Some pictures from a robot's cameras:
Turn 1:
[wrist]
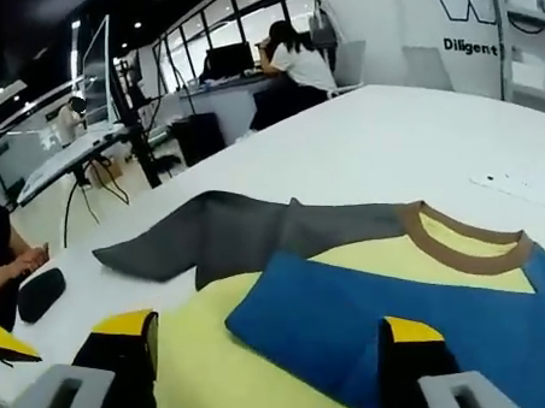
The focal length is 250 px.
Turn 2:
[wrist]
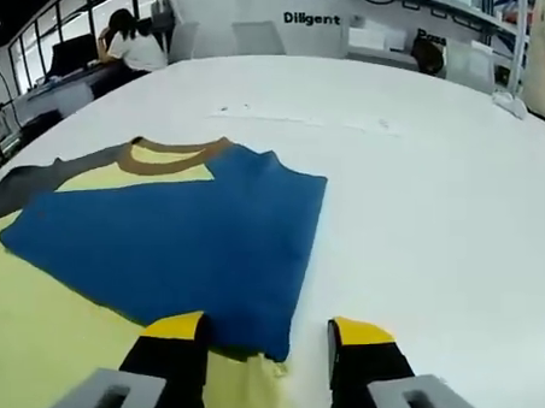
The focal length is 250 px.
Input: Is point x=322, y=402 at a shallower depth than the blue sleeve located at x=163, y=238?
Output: yes
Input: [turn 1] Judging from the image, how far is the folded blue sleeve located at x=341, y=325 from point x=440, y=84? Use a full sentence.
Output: Going straight from the folded blue sleeve located at x=341, y=325 to point x=440, y=84 covers 1.91m.
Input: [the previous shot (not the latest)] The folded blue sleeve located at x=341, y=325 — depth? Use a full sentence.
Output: The picture puts the folded blue sleeve located at x=341, y=325 at a depth of 0.15m.
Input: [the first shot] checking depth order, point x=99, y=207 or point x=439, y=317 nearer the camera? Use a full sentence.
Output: Measured from the camera, the closer of point x=99, y=207 and point x=439, y=317 is point x=439, y=317.
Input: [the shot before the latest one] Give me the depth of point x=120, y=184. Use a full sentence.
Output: In camera coordinates, point x=120, y=184 has a depth of 2.82m.
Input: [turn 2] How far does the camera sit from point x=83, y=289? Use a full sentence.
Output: Point x=83, y=289 appears at a camera distance of 0.13m.
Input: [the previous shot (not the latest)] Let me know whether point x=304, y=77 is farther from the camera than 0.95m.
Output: yes
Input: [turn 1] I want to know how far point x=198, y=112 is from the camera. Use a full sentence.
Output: Point x=198, y=112 lies at roughly 2.33m from the camera.
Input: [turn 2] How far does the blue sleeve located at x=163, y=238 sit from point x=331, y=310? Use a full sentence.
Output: Measured in 3D, the distance from point x=331, y=310 to the blue sleeve located at x=163, y=238 is 0.12m.
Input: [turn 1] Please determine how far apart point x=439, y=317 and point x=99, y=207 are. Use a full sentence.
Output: A straight line from point x=439, y=317 to point x=99, y=207 would be 3.01m long.
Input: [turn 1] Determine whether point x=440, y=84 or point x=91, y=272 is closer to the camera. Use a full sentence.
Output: Measured from the camera, the closer of point x=440, y=84 and point x=91, y=272 is point x=91, y=272.
